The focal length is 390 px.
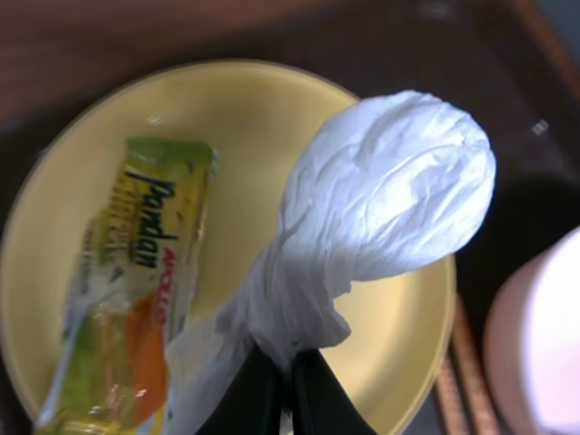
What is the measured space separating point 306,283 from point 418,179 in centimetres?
3.8

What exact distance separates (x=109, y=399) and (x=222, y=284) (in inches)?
2.47

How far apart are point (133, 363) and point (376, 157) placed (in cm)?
12.3

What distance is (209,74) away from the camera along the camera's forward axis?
0.18 meters

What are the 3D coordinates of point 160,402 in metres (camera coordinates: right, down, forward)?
(-0.051, 0.073, 0.152)

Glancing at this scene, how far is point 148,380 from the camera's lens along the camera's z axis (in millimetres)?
152

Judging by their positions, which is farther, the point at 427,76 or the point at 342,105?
the point at 427,76

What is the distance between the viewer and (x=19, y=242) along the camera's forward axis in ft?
0.51

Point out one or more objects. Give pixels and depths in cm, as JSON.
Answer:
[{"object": "green-and-yellow wrapper", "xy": [139, 278], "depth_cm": 16.0}, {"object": "white tissue", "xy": [393, 181], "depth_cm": 9.5}, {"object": "yellow plate", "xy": [253, 109], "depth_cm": 18.6}]

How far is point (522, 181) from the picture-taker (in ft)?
0.68

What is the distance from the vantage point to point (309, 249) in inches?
3.48

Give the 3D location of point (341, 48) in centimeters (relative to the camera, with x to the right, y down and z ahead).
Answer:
(2.8, -9.3, 21.7)

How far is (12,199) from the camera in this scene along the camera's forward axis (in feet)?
0.59

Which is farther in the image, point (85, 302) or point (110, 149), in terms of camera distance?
point (110, 149)

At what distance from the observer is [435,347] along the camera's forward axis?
16.3cm

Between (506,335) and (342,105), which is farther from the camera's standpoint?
(342,105)

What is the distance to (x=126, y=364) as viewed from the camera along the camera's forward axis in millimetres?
152

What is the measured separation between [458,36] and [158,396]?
0.24 m
